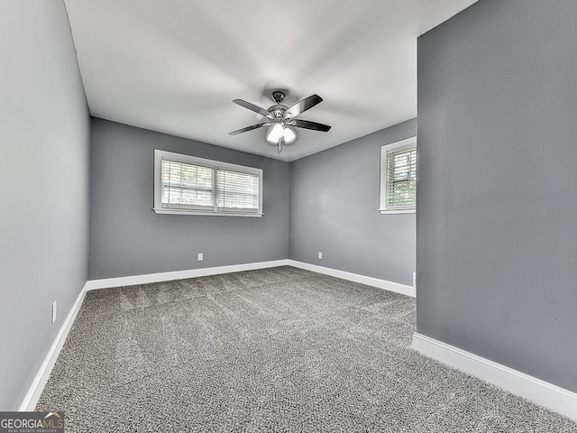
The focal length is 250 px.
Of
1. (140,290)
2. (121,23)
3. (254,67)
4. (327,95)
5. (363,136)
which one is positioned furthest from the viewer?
(363,136)

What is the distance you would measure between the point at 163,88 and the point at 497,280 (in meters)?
3.31

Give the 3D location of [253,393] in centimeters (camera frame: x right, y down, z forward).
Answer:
(-19, 97, 137)

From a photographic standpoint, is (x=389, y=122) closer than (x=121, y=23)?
No

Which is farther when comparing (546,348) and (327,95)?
(327,95)

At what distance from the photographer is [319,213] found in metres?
4.80

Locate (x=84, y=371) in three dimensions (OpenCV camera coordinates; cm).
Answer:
(-127, 96, 156)

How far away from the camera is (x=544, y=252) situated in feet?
4.34

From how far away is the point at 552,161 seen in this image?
130cm

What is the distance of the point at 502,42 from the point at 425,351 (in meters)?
2.06

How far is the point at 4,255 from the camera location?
92 centimetres

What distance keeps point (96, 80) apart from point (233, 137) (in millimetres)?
1863

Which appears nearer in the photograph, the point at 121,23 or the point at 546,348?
the point at 546,348

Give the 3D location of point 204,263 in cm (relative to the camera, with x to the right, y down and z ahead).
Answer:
(-147, 82, 435)

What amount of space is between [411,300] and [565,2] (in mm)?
2811

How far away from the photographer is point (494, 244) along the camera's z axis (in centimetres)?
150

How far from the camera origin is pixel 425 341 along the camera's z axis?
5.98 ft

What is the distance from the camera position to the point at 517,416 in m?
1.23

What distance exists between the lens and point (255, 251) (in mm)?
5004

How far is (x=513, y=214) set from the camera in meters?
1.43

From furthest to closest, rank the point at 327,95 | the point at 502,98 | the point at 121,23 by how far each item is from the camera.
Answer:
the point at 327,95
the point at 121,23
the point at 502,98

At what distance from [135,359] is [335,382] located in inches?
52.8

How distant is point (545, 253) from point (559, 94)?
82 cm
